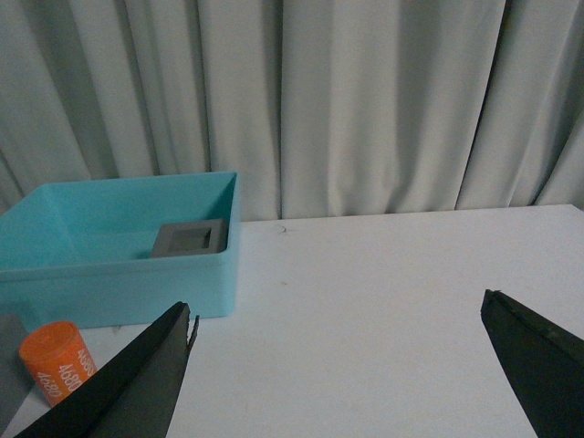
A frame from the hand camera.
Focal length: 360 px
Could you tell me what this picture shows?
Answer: It shows a gripper's view of a white table with a teal box holding a dark block, an orange cylinder nearby and pale curtains behind.
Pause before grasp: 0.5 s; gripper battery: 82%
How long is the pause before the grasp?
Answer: 0.5 s
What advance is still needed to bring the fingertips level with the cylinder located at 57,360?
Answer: 0.14 m
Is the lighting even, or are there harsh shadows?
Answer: The lighting is soft and fairly even, with no harsh shadows on the table.
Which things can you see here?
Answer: I can see a teal open box with a dark grey block inside, an orange cylinder, part of a grey object, a white table, pale curtains and two dark gripper fingers.
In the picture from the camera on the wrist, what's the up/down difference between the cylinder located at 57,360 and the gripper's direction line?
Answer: 0.20 m down
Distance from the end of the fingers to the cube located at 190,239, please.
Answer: 0.41 m
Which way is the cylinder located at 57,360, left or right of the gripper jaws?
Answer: left
